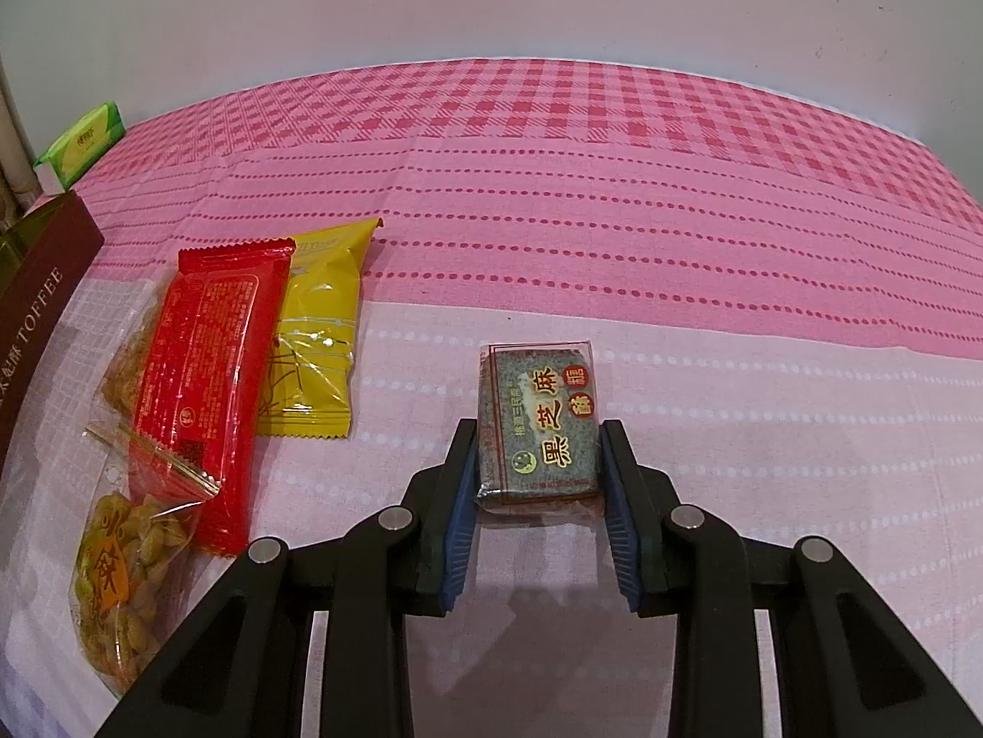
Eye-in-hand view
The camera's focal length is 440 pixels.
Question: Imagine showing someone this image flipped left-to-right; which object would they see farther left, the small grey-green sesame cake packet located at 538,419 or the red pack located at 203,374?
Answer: The small grey-green sesame cake packet

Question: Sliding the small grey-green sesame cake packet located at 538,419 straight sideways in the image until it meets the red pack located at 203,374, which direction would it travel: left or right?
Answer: Left

